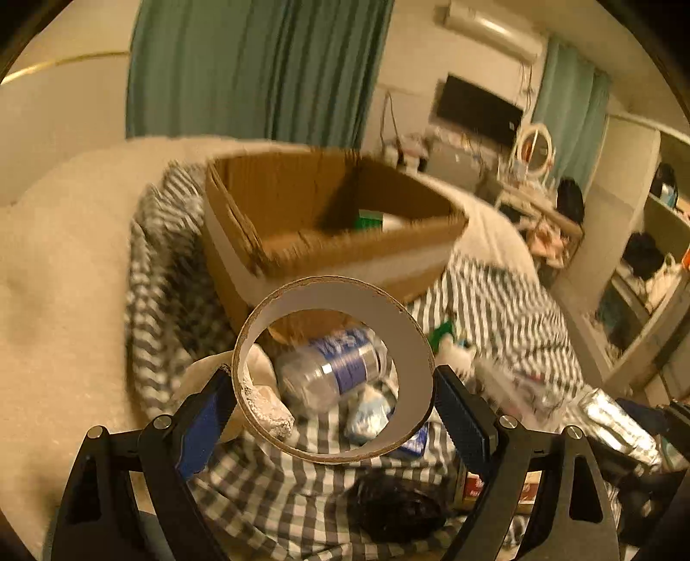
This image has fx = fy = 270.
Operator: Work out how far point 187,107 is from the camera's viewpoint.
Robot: About 1.023 m.
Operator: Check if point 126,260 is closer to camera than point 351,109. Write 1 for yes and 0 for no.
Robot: 1
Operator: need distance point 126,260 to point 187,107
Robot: About 1.370 m.
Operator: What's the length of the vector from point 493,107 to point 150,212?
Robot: About 2.469 m.
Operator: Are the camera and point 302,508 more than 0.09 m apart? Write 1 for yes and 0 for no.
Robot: 1
